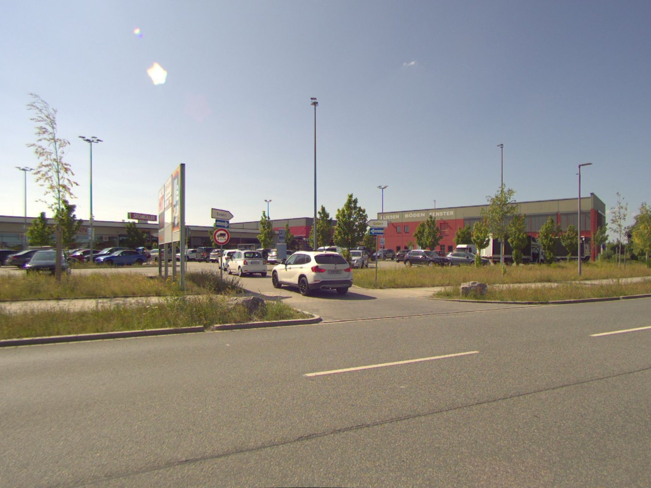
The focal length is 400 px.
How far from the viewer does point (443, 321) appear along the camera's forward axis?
9072 millimetres

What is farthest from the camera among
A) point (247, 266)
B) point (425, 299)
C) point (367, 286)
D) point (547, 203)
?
point (547, 203)

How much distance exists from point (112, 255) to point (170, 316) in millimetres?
30297

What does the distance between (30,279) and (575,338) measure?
14661mm

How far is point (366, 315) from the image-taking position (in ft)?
32.8

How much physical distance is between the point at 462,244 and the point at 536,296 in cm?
5528

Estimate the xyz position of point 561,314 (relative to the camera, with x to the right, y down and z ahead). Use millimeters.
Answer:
(6020, 1729, 10463)

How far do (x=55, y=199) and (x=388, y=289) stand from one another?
12.5 meters

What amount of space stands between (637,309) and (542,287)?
404 cm

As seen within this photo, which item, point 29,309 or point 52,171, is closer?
point 29,309

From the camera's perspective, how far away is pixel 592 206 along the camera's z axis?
7548cm

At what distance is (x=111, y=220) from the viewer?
6844 centimetres

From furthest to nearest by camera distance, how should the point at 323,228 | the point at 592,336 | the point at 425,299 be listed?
1. the point at 323,228
2. the point at 425,299
3. the point at 592,336

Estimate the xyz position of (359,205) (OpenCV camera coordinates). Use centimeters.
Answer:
(216, -240, 2599)

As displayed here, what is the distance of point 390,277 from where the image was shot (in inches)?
718

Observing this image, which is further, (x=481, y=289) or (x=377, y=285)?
(x=377, y=285)

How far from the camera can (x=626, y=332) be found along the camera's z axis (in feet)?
25.4

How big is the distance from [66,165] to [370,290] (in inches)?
466

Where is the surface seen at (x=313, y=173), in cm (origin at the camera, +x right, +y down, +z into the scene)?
(-80, -428, 2523)

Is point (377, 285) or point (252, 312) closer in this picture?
point (252, 312)

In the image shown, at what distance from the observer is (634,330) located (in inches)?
313

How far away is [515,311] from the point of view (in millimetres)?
10901

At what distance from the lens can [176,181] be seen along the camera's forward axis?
1468 cm
